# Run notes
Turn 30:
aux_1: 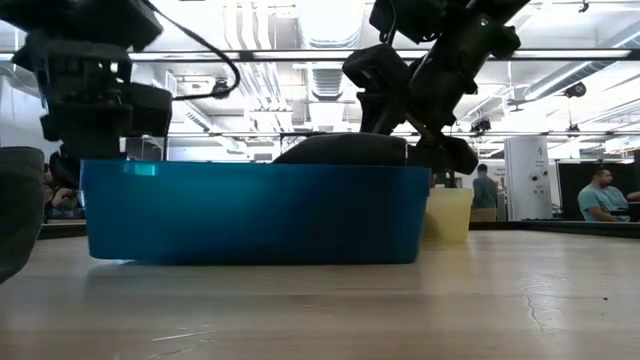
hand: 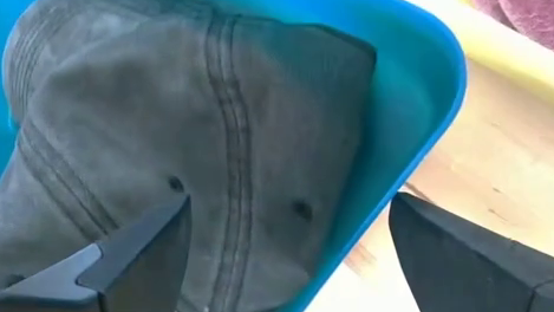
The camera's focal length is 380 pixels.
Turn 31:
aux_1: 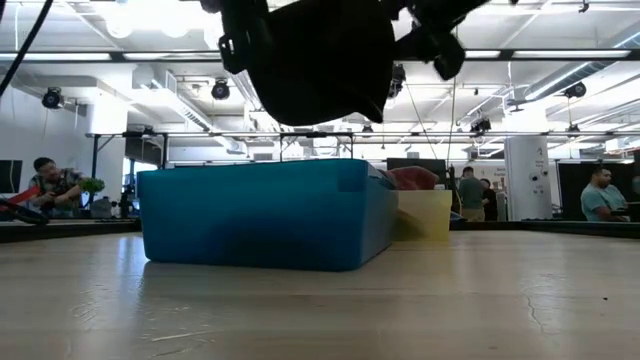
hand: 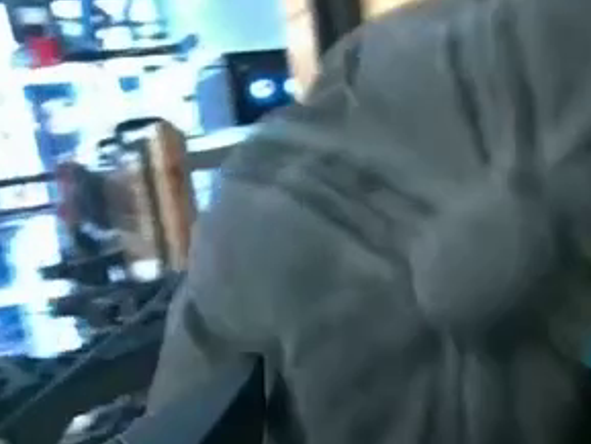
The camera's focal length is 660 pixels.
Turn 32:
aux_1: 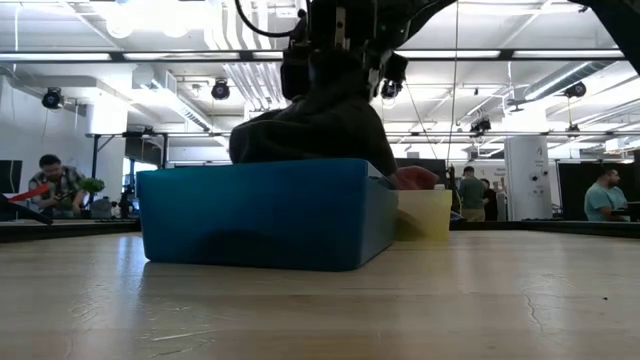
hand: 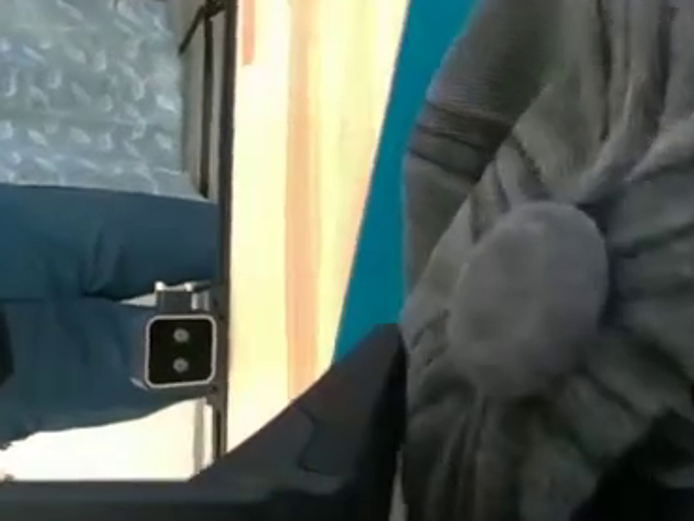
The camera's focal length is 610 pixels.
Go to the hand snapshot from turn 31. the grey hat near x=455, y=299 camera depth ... 91 mm
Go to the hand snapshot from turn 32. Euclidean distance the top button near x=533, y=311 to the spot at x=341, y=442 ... 27 mm
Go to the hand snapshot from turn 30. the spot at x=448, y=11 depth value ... 159 mm
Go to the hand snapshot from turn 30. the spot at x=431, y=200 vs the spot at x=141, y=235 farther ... The spot at x=431, y=200
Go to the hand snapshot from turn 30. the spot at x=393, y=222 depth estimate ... 105 mm
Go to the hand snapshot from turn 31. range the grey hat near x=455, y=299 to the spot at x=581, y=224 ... 21 mm
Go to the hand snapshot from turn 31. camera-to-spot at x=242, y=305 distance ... 109 mm
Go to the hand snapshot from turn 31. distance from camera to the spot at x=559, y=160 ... 94 mm
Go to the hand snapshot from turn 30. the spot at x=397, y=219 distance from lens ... 102 mm
